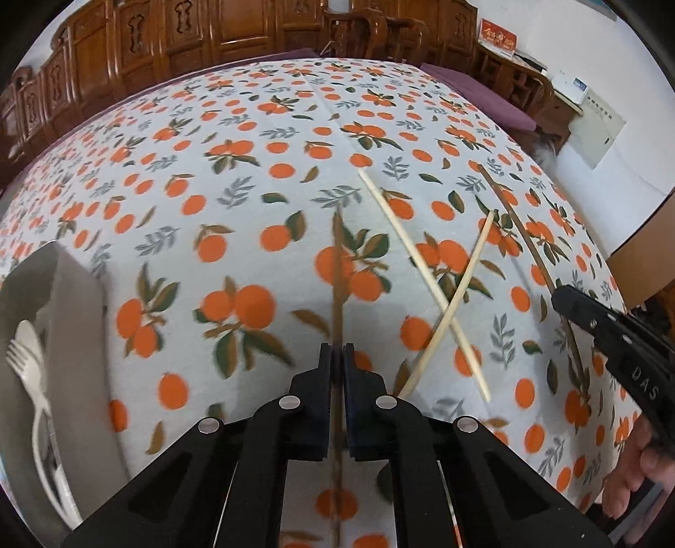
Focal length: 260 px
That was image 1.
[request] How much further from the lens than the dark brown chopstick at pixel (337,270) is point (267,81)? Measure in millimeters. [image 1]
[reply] Around 164 mm.
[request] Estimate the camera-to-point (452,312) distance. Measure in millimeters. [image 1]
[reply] Around 149 mm.
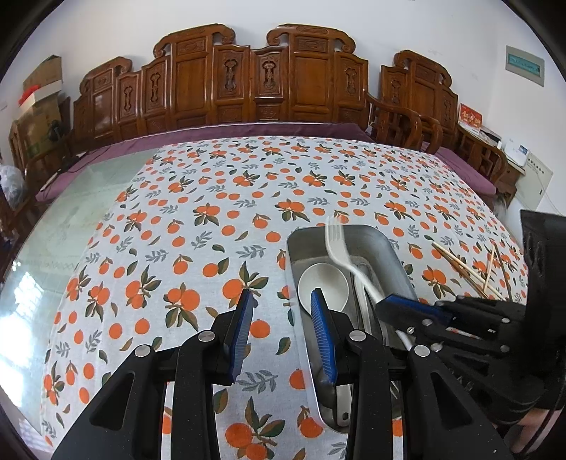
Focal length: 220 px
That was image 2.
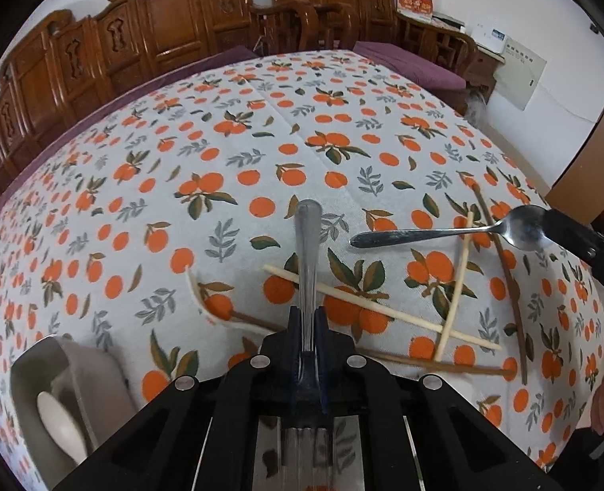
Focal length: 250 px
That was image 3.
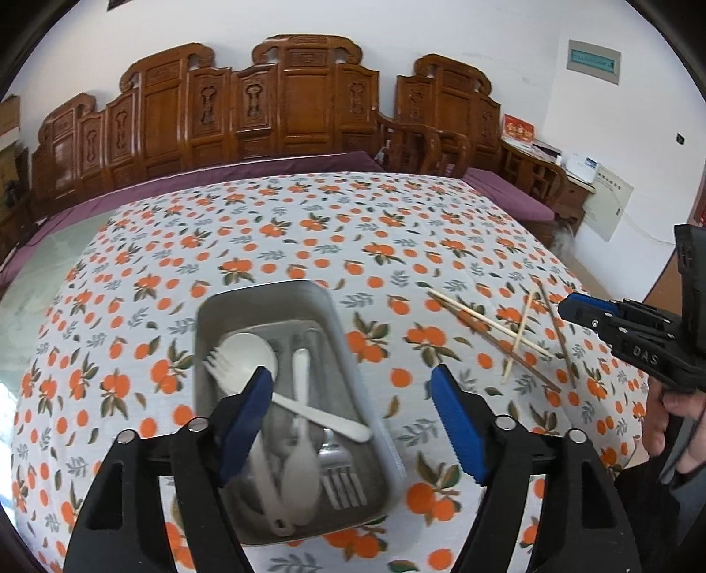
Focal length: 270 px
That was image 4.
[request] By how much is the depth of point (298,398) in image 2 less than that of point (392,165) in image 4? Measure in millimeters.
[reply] 858 mm.
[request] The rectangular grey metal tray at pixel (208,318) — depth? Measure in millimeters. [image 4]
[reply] Around 224 mm.
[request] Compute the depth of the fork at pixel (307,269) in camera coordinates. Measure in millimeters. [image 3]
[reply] Around 151 mm.
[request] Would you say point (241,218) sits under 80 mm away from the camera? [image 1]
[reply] No.
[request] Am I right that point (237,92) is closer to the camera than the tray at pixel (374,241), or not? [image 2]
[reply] No.
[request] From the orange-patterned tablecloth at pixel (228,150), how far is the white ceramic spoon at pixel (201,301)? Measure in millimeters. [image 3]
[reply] Around 159 mm.
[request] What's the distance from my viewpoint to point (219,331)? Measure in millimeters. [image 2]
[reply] Around 87 mm.
